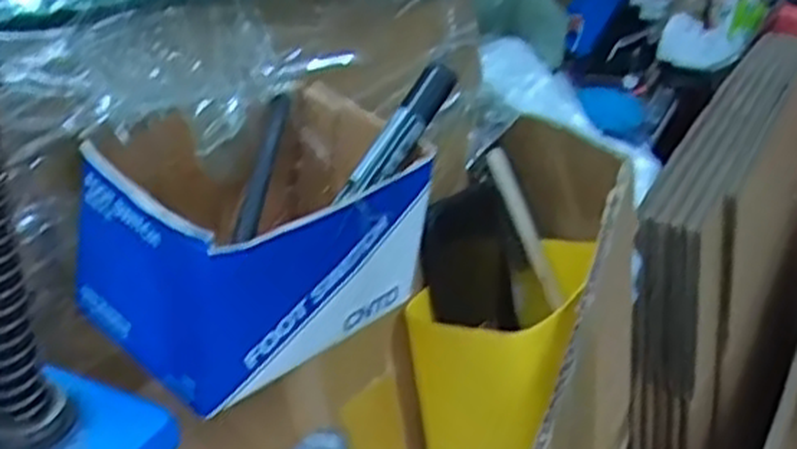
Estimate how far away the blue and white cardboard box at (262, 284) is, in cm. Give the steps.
Endpoints: (78, 250), (419, 250)
Physical size ≈ 13.7 cm
Apparent size = 419 - 78 = 341 px
Focal length ≈ 840 px
Depth = focal length · physical size / apparent size = 840 · 13.7 / 341 = 33.7 cm
